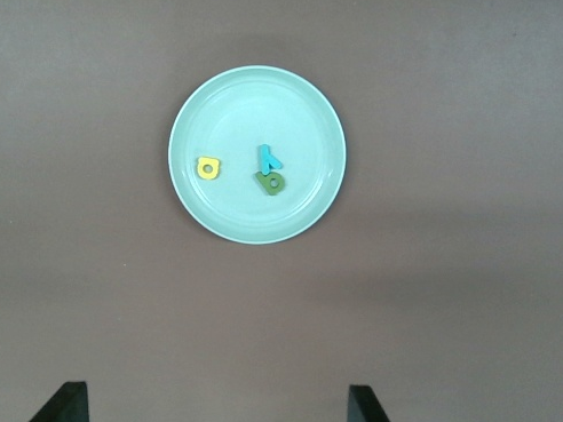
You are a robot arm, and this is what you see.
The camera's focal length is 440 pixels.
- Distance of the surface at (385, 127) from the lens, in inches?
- 20.8 inches
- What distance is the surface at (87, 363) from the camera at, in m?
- 0.564 metres
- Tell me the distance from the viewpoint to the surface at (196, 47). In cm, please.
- 49.5 centimetres
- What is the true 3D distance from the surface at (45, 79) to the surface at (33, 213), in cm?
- 15.8 centimetres
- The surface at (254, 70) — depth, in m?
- 0.482 metres
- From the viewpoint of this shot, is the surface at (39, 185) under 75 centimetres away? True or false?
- True
